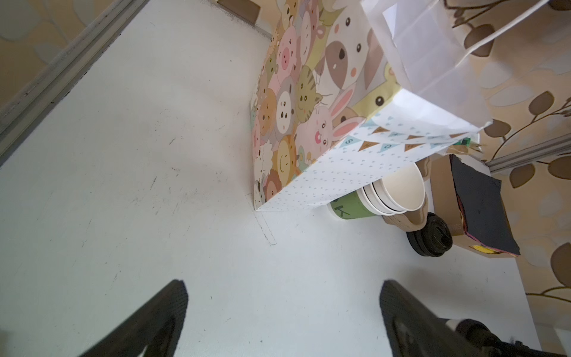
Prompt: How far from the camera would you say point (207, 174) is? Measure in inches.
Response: 12.6 inches

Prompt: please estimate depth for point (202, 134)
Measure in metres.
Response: 0.340 metres

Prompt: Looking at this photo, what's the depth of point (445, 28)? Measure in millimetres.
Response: 200 millimetres

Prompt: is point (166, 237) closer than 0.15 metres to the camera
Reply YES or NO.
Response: NO

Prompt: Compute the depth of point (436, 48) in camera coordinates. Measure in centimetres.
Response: 20.6 centimetres

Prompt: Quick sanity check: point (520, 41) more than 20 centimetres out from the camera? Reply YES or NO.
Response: YES

